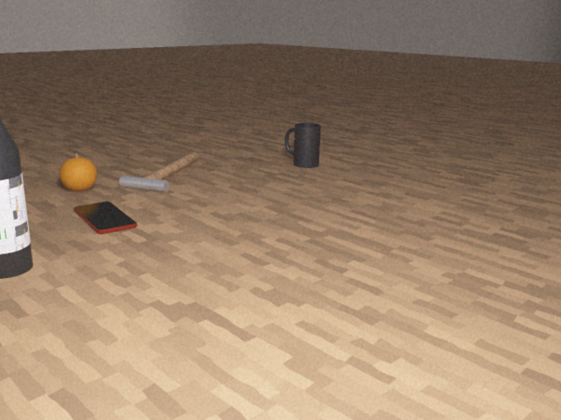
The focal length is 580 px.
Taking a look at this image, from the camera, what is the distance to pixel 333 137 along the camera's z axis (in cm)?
187.4

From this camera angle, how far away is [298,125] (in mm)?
1516

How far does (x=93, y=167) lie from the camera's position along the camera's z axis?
125.2cm

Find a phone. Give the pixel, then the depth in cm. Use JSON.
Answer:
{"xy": [105, 217], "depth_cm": 108.4}

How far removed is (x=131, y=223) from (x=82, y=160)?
10.71 inches

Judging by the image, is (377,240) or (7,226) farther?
(377,240)

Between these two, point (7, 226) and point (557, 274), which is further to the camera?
point (557, 274)

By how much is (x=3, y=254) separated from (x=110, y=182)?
20.29 inches

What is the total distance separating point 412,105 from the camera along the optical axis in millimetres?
2564

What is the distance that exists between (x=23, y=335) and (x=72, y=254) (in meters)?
0.252

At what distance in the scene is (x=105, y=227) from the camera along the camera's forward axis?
1.032 meters

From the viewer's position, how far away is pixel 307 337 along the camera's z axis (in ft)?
2.356

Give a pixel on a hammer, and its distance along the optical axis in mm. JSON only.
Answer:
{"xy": [154, 179], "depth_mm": 1273}

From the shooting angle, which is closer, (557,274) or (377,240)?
(557,274)

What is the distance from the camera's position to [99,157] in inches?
61.31

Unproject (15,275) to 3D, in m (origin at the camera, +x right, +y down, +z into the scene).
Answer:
(-0.397, 0.099, 0.852)

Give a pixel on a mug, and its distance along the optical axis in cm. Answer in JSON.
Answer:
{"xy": [304, 145], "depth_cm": 147.8}

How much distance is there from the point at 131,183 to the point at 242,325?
2.096ft

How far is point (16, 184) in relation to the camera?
82.3 cm

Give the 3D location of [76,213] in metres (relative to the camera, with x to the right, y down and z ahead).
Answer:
(-0.400, 0.006, 1.118)
